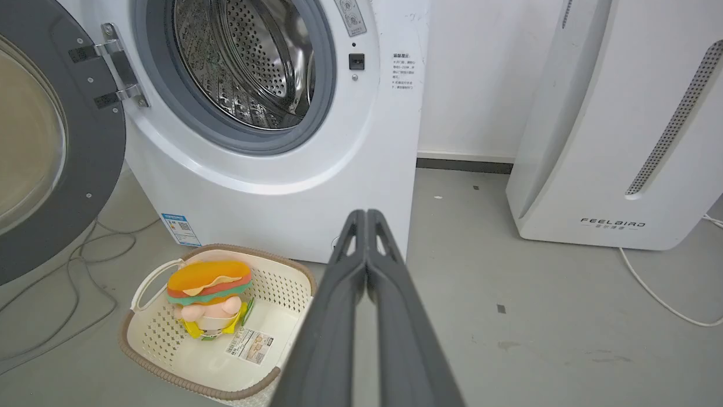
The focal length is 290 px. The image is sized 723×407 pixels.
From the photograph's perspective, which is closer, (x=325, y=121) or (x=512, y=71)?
(x=325, y=121)

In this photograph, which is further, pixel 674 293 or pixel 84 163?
pixel 674 293

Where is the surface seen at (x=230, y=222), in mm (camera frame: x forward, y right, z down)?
(661, -303, 44)

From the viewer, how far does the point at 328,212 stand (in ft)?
1.910

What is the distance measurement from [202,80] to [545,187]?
2.588 feet

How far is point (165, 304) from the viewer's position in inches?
21.02

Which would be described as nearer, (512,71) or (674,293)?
(674,293)

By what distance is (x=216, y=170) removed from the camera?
23.29 inches

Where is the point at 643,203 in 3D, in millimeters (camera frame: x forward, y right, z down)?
(609, 618, 0)

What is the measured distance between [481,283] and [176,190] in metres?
0.727

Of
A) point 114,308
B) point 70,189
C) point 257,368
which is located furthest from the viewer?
point 114,308

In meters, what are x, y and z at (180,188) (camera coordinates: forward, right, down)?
(0.622, -0.398, -0.034)

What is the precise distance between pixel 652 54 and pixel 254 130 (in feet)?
2.289

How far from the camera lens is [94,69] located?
0.437m

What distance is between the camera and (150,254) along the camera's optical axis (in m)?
0.787

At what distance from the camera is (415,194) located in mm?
949

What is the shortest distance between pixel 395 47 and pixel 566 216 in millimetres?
588

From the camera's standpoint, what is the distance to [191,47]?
59.3 cm

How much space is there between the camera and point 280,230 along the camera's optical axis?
0.646 m

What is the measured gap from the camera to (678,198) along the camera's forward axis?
0.585 m

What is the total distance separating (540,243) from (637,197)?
0.755 feet

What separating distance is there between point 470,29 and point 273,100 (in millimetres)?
589

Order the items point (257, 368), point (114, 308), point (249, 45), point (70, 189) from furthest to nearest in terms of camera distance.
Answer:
point (249, 45) → point (114, 308) → point (257, 368) → point (70, 189)
